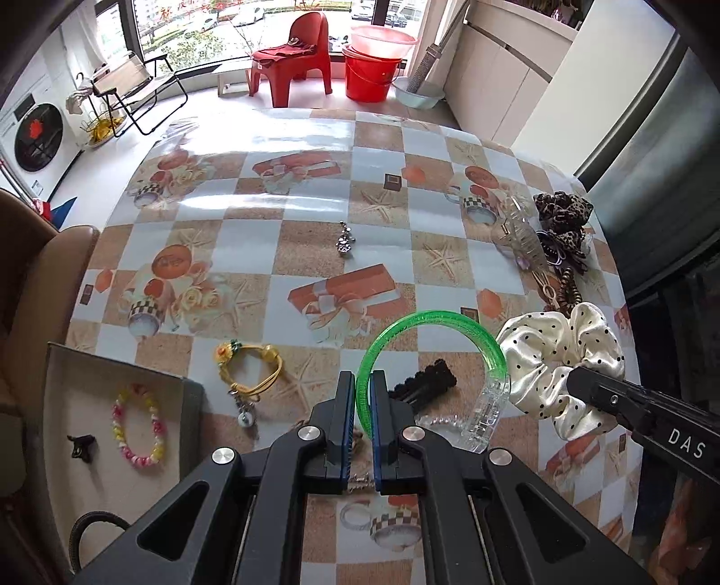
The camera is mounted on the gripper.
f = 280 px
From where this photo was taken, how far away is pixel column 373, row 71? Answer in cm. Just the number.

110.8

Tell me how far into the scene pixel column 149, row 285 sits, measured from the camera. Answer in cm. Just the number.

22.6

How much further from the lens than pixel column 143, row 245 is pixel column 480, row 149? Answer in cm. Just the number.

11.6

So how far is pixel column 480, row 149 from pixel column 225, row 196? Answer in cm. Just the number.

37.1

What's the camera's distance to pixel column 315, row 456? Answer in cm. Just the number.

7.5

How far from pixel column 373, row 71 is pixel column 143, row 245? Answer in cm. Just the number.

152.3

